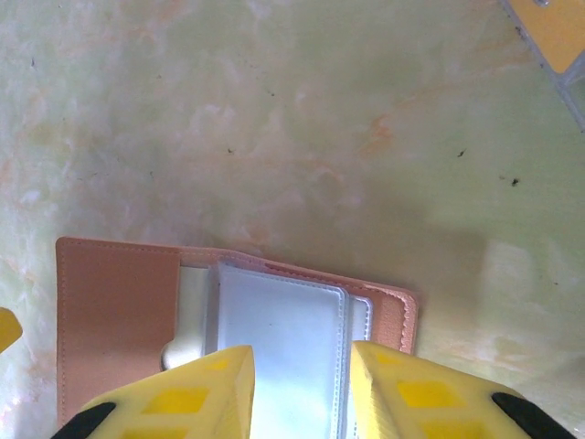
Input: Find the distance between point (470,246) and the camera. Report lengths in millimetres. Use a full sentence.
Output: The camera is separated from point (470,246) by 109 millimetres.
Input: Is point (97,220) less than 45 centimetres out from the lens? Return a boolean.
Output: True
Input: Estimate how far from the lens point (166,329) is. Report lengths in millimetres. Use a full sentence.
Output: The z-distance from the camera to point (166,329) is 159 millimetres.
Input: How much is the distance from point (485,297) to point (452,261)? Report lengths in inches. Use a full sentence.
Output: Measured point to point, point (485,297) and point (452,261) are 0.6 inches apart.
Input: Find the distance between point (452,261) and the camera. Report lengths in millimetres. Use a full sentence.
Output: The range from the camera to point (452,261) is 111 millimetres.
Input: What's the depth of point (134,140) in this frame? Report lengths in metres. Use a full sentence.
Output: The camera sees point (134,140) at a depth of 0.186 metres.
